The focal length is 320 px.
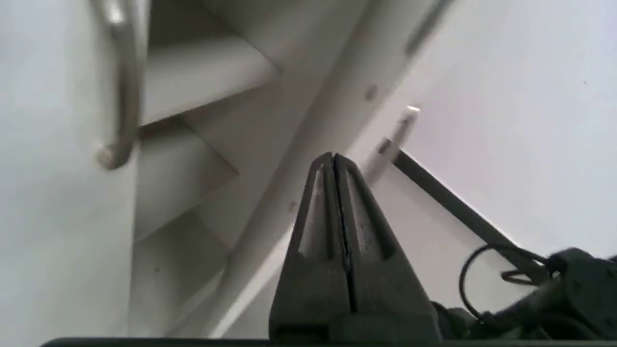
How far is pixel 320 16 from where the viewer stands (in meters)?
0.351

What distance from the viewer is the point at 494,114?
3.101 ft

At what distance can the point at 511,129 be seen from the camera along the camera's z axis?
0.943 m

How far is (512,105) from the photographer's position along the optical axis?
36.71 inches
